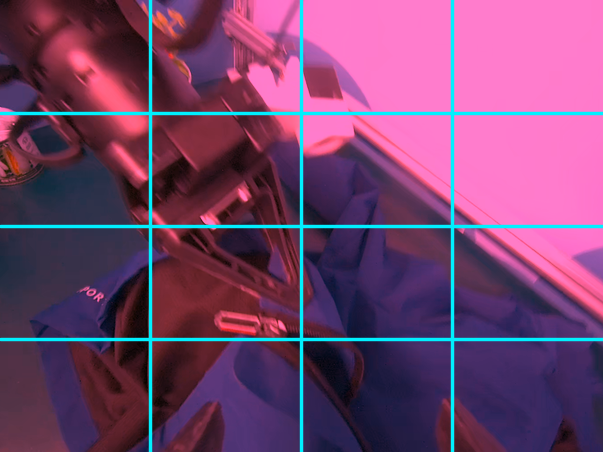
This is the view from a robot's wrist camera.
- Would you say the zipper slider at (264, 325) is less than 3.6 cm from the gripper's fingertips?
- No.
